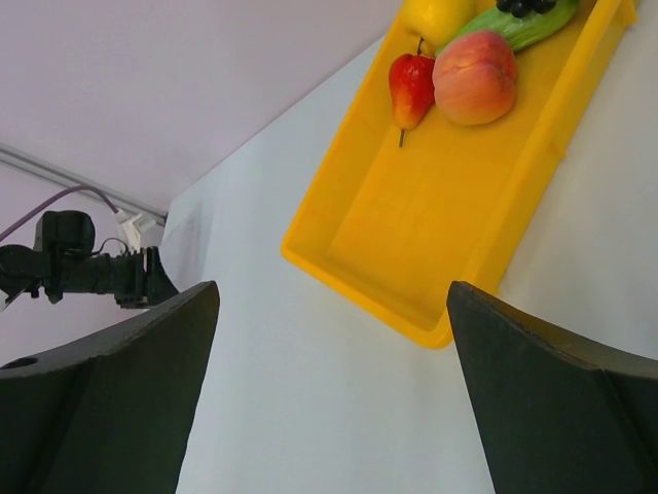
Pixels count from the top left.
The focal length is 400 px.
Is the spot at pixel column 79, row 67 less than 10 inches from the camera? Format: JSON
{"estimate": false}

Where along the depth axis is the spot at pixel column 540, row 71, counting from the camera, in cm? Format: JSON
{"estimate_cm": 37.1}

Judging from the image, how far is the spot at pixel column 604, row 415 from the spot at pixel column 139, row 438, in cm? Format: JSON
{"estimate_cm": 9.6}

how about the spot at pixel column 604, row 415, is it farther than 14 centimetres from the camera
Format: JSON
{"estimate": false}

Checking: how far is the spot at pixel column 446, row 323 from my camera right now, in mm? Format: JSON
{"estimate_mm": 291}

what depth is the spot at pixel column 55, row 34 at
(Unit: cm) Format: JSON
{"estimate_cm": 59.8}

